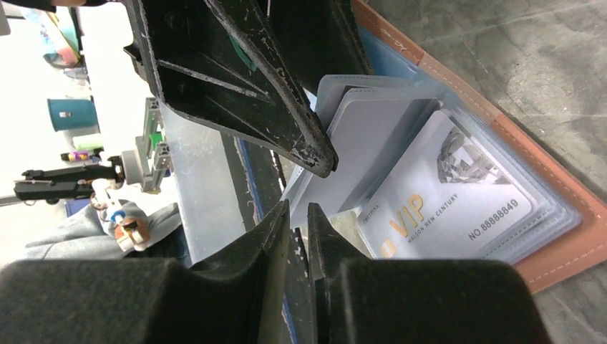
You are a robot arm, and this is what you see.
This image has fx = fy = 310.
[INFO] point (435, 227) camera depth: 139 millimetres
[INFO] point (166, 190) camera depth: 1045 millimetres
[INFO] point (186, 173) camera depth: 621 millimetres
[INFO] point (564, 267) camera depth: 115 millimetres
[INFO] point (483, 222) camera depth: 120 millimetres
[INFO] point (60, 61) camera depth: 2470 millimetres
